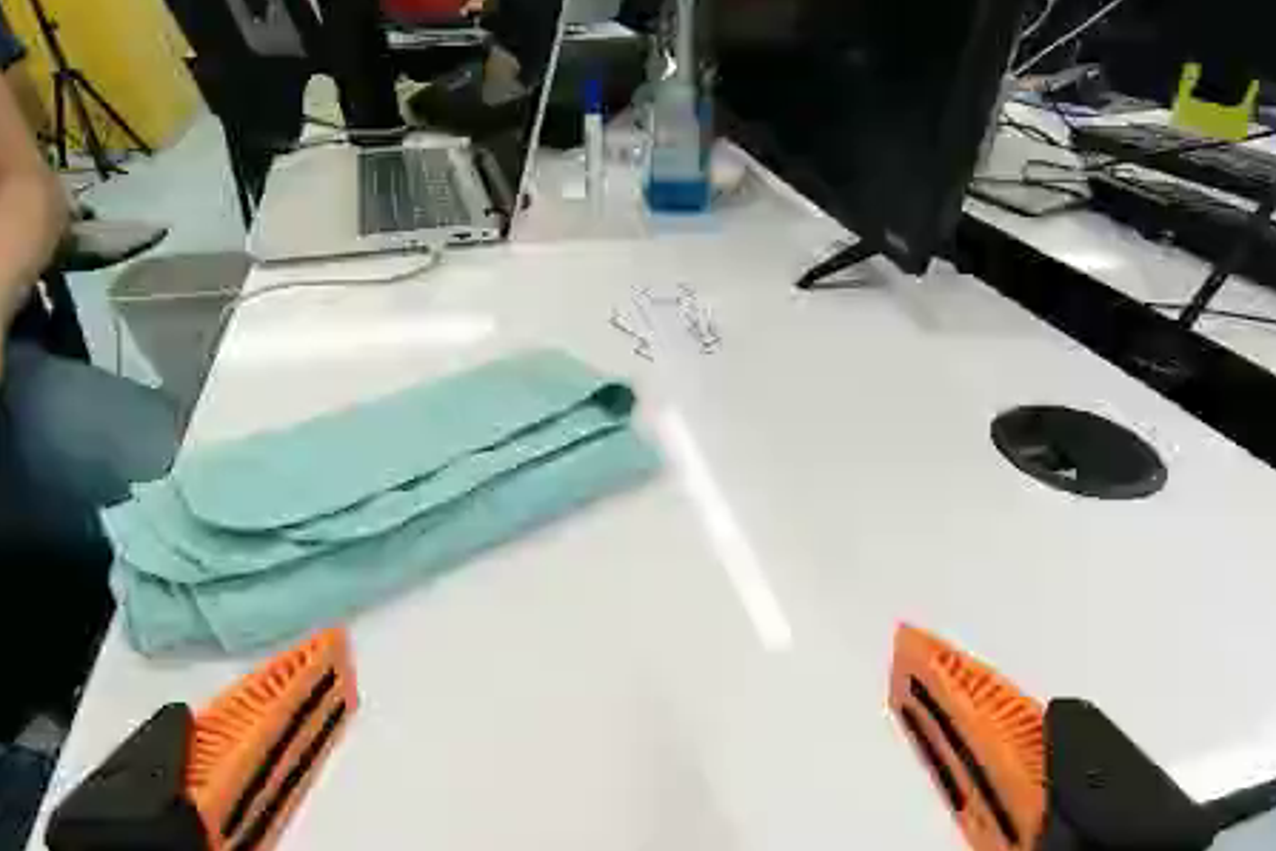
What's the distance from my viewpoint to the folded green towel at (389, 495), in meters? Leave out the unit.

0.317

